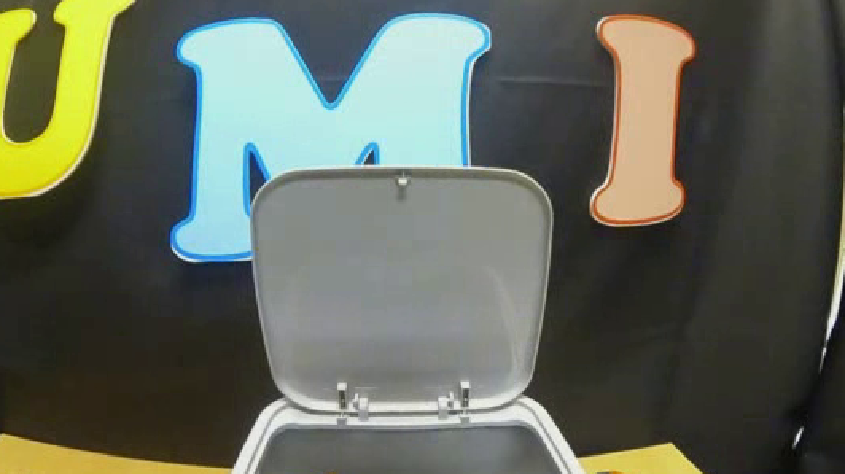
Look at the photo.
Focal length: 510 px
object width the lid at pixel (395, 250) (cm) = 18.3
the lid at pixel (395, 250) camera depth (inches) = 12.0
